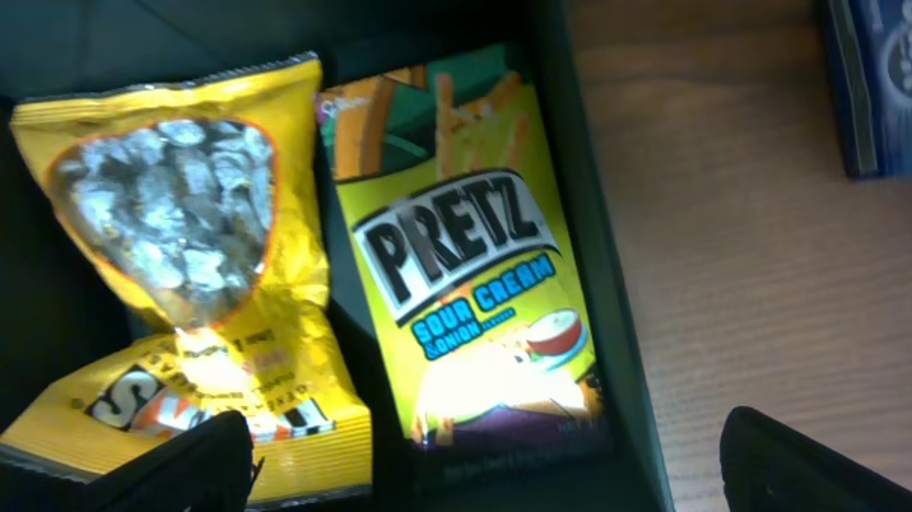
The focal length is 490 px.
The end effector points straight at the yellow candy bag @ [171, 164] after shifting eleven centimetres left and three centimetres up.
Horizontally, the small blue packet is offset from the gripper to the right.
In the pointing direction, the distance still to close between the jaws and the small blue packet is twelve centimetres.
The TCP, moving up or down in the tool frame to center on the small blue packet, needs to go seven centimetres up.
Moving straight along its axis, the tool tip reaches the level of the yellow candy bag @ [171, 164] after ten centimetres.
